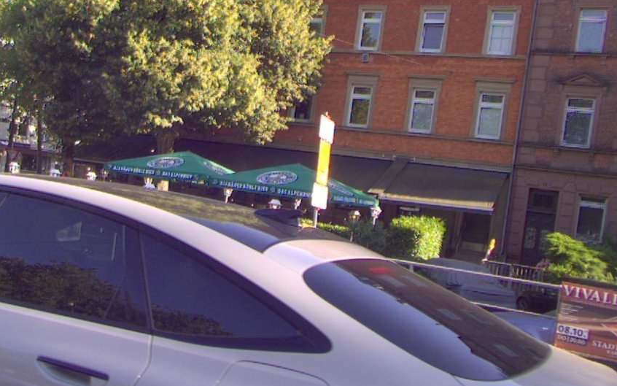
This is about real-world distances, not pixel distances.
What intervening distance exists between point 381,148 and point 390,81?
293 centimetres

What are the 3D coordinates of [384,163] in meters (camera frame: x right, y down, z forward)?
(3.21, -1.25, 32.82)

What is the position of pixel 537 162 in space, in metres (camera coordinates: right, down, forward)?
(9.00, -1.18, 30.99)

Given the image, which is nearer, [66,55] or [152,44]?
[152,44]

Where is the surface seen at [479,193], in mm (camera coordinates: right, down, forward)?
(6436, 22, 29386)

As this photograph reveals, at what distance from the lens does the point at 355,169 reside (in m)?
32.4

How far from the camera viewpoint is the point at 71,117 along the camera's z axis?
89.9 ft

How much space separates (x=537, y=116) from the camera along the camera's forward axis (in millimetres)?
31035

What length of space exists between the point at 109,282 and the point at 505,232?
94.1ft

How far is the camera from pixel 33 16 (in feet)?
89.0

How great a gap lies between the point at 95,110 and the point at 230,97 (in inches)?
210

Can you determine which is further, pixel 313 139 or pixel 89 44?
pixel 313 139

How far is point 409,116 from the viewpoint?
108 ft

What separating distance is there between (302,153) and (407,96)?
531 centimetres

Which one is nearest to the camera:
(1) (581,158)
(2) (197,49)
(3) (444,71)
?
(2) (197,49)

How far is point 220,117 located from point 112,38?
17.3ft

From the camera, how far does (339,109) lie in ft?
112

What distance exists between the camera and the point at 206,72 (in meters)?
25.2

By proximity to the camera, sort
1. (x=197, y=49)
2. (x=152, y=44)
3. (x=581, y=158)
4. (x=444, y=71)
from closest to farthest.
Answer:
(x=152, y=44) < (x=197, y=49) < (x=581, y=158) < (x=444, y=71)

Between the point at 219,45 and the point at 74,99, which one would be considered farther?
the point at 74,99

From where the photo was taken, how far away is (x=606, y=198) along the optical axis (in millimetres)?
30255

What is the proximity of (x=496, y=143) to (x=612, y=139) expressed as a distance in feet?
13.7

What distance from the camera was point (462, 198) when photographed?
95.3 feet
